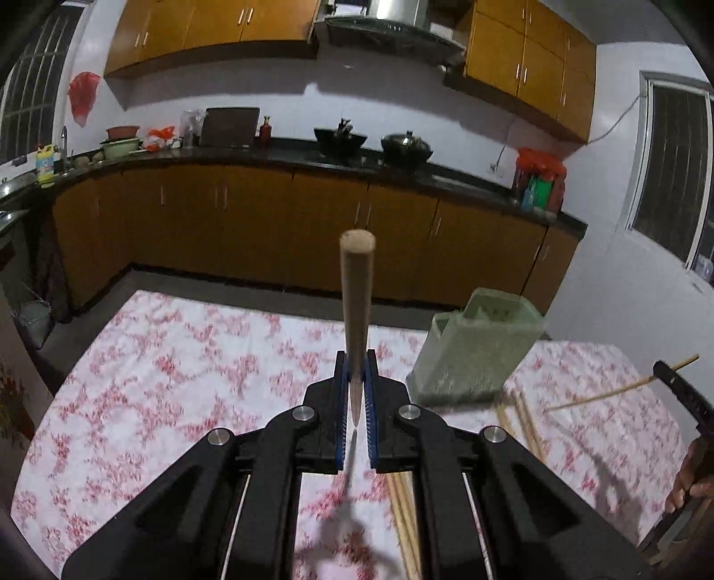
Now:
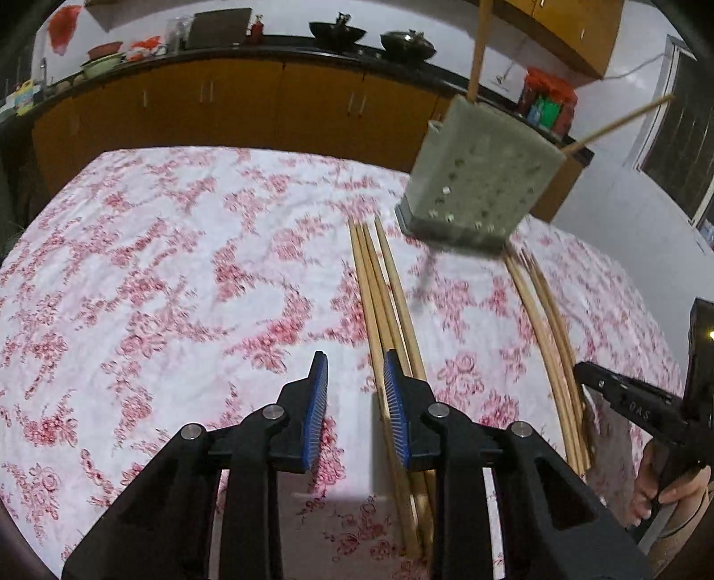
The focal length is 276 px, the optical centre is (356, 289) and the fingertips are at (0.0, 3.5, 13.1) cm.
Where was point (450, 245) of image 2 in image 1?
[451, 406]
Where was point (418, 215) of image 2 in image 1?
[425, 393]
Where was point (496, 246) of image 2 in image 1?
[489, 398]
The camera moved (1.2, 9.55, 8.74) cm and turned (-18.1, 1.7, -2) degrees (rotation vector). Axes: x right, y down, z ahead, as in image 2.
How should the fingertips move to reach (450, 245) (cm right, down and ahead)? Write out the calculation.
Same point in image 1: (451, 406)
Lens distortion: too large to triangulate
Depth by eye ~ 27.5 cm
Right of the camera ~ 9.9 cm
Down from the camera ~ -4.7 cm
From the fingertips = (right, down, depth) - fingertips = (9.9, -4.7, 27.5) - (0.0, 3.5, 13.1) = (9.9, -8.2, 14.4) cm
Is that point where the fingertips would close? no
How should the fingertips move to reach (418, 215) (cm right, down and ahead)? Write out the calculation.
Same point in image 1: (425, 393)
Lens distortion: too large to triangulate
Depth by eye ~ 24.9 cm
Right of the camera ~ 5.9 cm
Down from the camera ~ -7.0 cm
From the fingertips = (right, down, depth) - fingertips = (5.9, -7.0, 24.9) - (0.0, 3.5, 13.1) = (5.9, -10.5, 11.8) cm
Is that point where the fingertips would close? no
